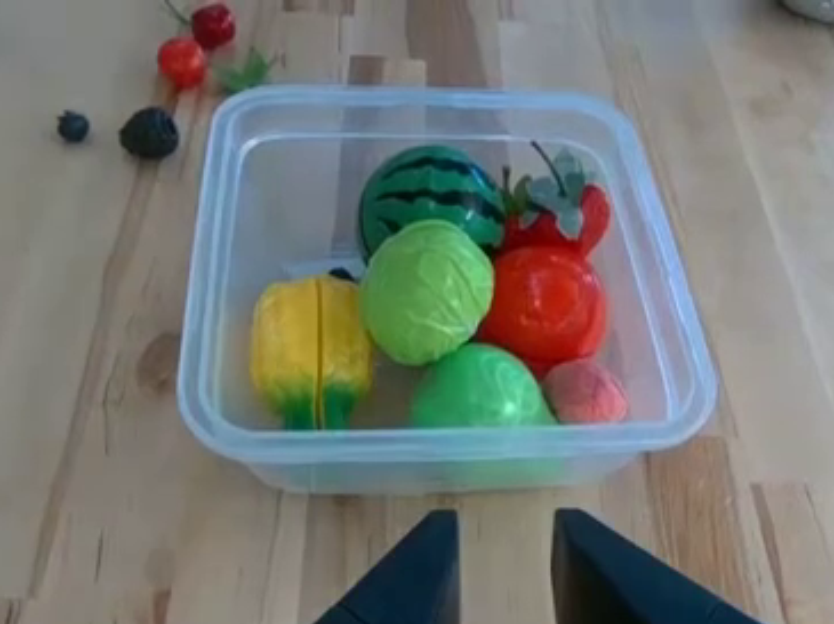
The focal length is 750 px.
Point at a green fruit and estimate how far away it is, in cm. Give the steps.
Position in the image: (428, 273)
Endpoints: (375, 341), (474, 243)
Size in pixels = √((474 − 375)² + (341 − 243)²) = 139 px
Actual size ≈ 4.9 cm
Depth = focal length × actual size / size in pixels = 750 × 4.9 / 139 = 26.4 cm
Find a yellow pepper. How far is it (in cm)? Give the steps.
Position in the image: (307, 344)
Endpoints: (252, 352), (371, 352)
Size in pixels = 371 − 252 = 119 px
Actual size ≈ 4.3 cm
Depth = focal length × actual size / size in pixels = 750 × 4.3 / 119 = 27.1 cm
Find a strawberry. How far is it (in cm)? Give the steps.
Position in the image: (556, 204)
Endpoints: (506, 195), (609, 201)
Size in pixels = √((609 − 506)² + (201 − 195)²) = 103 px
Actual size ≈ 4.3 cm
Depth = focal length × actual size / size in pixels = 750 × 4.3 / 103 = 31.3 cm
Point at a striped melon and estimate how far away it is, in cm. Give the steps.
Position in the image: (428, 184)
Endpoints: (362, 201), (501, 201)
Size in pixels = 501 − 362 = 139 px
Actual size ≈ 5.7 cm
Depth = focal length × actual size / size in pixels = 750 × 5.7 / 139 = 30.8 cm
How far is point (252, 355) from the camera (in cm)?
27.3
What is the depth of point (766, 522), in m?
0.30
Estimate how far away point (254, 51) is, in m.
0.42
